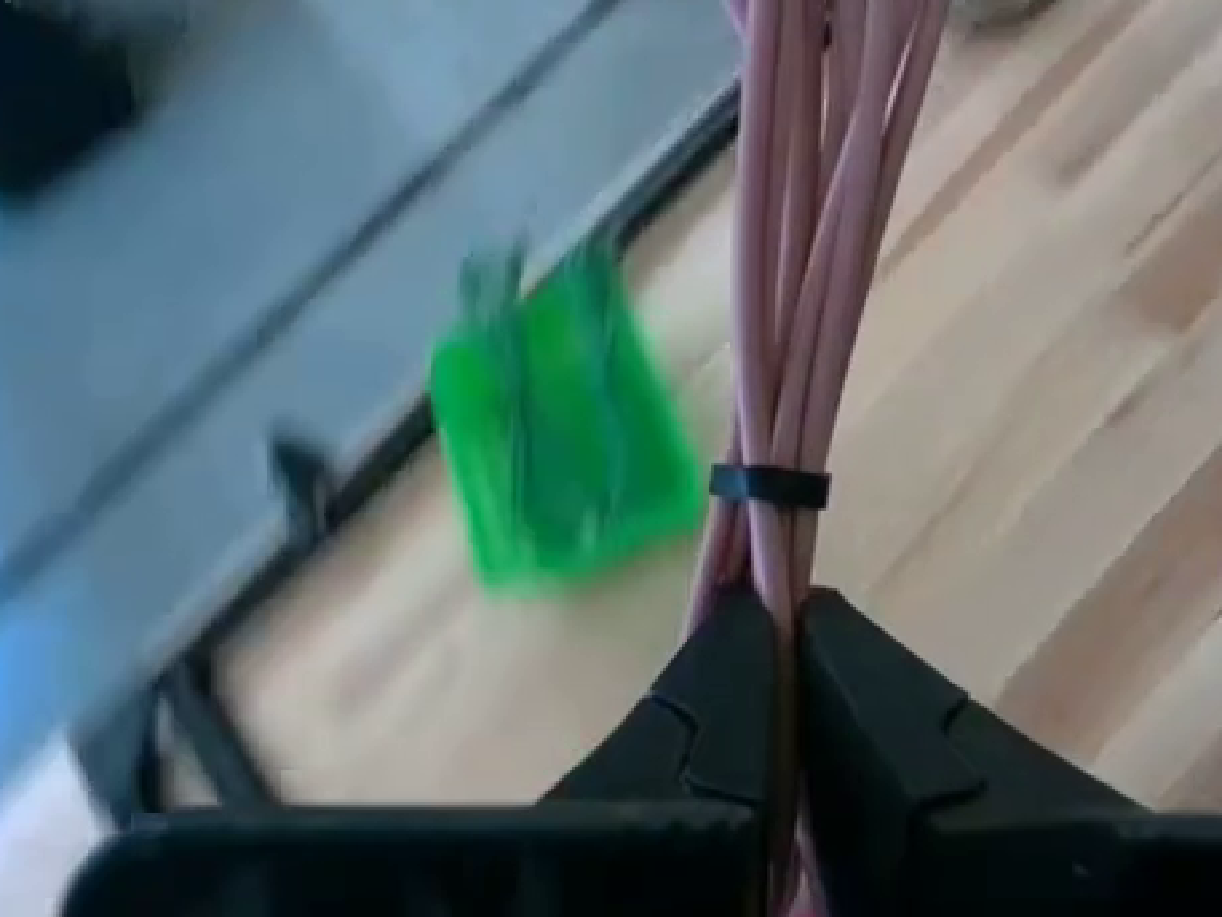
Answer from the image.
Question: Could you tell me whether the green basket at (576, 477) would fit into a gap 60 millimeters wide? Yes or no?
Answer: no

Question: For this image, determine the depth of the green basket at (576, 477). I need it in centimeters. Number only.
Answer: 44.2

